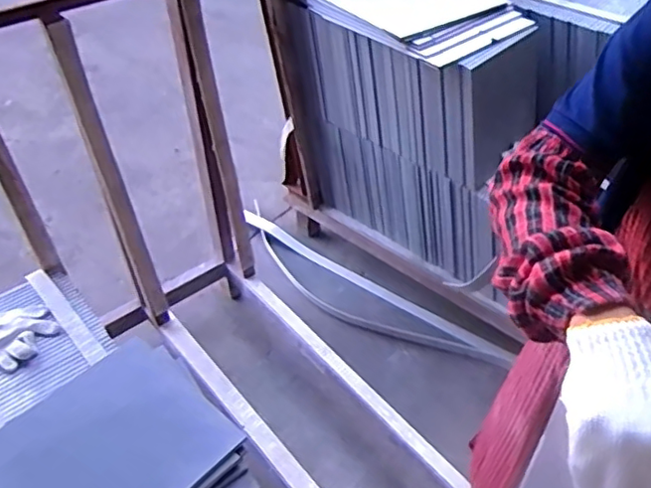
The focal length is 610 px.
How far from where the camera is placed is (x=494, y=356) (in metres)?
1.692

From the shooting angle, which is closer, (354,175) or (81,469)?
(81,469)

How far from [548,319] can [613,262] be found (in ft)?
0.249

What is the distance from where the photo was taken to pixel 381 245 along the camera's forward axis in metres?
1.842

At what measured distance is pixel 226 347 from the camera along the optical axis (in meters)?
1.800

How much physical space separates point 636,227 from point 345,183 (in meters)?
1.204

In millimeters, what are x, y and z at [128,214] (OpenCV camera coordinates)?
(-473, -72, 1493)

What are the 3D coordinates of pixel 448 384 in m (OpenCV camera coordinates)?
(0.345, 0.391, 1.684)

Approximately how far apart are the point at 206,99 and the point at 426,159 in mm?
565

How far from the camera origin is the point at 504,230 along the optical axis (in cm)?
56.5

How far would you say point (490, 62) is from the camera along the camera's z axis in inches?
52.70

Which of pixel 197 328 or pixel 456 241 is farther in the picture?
pixel 197 328

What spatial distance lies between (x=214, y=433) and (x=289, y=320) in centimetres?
65.3

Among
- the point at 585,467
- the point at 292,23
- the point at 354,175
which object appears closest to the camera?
the point at 585,467

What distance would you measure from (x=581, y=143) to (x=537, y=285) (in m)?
0.186

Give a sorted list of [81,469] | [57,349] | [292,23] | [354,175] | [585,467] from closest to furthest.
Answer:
[585,467], [81,469], [57,349], [292,23], [354,175]

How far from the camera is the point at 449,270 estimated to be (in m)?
1.682

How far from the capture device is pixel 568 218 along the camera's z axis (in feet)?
1.771

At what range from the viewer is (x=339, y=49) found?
5.028ft

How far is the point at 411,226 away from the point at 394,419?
54.1 cm

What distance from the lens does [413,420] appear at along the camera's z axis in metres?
1.680

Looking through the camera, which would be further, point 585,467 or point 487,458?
point 487,458

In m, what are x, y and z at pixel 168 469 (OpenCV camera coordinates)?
(-0.240, 0.346, 0.954)
